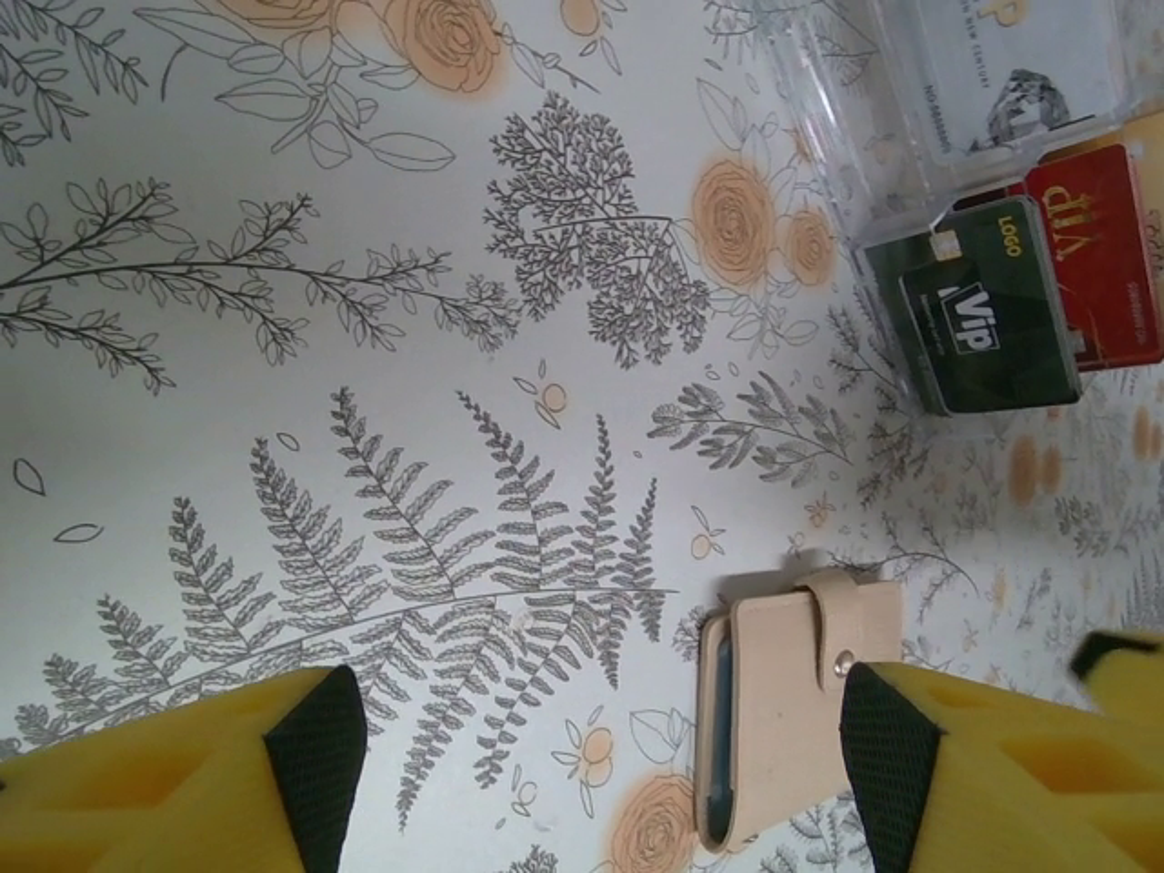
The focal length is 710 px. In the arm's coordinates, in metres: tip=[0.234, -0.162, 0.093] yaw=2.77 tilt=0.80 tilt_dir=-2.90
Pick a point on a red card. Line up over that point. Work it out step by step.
Red card: pixel (1084, 191)
Going straight down, the gripper lands at: (363, 588)
Offset right in the picture ≈ 0.236 m
Offset up in the picture ≈ 0.113 m
Picture right, in the arm's axes = (cos(yaw), sin(yaw)) = (cos(2.77), sin(2.77)) = (-0.932, 0.363)
Picture up, in the arm's axes = (-sin(yaw), cos(yaw)) = (-0.363, -0.932)
Move = offset right × picture right + offset up × picture up = 0.236 × (-0.932, 0.363) + 0.113 × (-0.363, -0.932) = (-0.261, -0.020) m
Goal = tip + move = (0.234, -0.162) + (-0.261, -0.020) = (-0.027, -0.182) m
Distance to move = √((-0.261)² + (-0.020)²) = 0.262 m
Already lined up (within 0.02 m)? 0.262 ≥ 0.02, so no
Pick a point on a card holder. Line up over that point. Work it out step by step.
Card holder: pixel (777, 655)
Going straight down, the gripper lands at: (363, 588)
Offset right in the picture ≈ 0.134 m
Offset up in the picture ≈ -0.042 m
Picture right, in the arm's axes = (cos(yaw), sin(yaw)) = (cos(2.77), sin(2.77)) = (-0.932, 0.363)
Picture up, in the arm's axes = (-sin(yaw), cos(yaw)) = (-0.363, -0.932)
Move = offset right × picture right + offset up × picture up = 0.134 × (-0.932, 0.363) + (-0.042) × (-0.363, -0.932) = (-0.110, 0.088) m
Goal = tip + move = (0.234, -0.162) + (-0.110, 0.088) = (0.124, -0.074) m
Distance to move = √((-0.110)² + 0.088²) = 0.141 m
Already lined up (within 0.02 m)? 0.141 ≥ 0.02, so no
